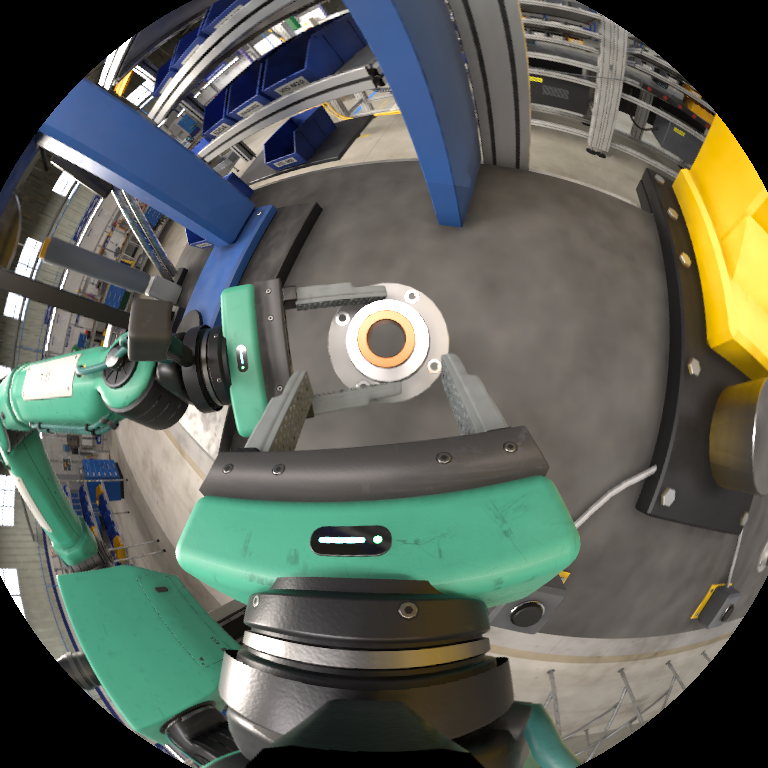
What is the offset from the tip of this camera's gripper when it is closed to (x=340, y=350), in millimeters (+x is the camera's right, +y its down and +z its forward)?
(-34, -25, 68)

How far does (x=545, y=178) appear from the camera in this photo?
0.982 ft

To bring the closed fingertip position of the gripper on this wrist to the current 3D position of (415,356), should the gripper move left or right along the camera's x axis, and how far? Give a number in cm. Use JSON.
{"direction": "right", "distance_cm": 3.3}

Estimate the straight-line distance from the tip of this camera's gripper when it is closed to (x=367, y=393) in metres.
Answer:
0.04

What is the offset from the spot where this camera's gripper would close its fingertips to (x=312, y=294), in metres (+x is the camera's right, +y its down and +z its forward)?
(-0.049, -0.064, 0.022)

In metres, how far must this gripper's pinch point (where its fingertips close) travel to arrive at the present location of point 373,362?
0.04

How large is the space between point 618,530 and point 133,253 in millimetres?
11393

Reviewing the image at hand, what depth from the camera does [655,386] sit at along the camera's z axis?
0.700ft

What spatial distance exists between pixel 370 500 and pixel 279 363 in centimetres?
13.4

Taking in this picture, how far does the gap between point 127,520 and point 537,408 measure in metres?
6.43

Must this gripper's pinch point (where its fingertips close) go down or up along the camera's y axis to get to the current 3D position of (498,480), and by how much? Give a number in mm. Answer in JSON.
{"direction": "down", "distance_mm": 31}

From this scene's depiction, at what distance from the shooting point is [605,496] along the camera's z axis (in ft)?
0.71

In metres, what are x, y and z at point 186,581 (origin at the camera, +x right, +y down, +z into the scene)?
(-2.429, 2.429, 1.837)

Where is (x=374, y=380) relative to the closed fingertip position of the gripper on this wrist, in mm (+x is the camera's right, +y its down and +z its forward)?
(-2, 2, 62)

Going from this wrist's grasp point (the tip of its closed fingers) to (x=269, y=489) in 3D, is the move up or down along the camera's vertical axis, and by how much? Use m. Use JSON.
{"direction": "down", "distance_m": 0.036}

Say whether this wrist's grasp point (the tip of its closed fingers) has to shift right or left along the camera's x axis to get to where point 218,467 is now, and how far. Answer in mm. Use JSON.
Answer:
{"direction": "left", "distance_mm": 52}

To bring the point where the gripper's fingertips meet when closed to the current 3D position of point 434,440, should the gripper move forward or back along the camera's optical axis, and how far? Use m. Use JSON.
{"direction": "back", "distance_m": 0.087}

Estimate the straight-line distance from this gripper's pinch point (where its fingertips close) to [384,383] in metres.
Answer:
0.05

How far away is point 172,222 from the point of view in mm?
3636

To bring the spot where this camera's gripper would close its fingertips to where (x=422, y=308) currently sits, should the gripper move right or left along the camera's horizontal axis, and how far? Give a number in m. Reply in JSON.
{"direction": "right", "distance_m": 0.041}
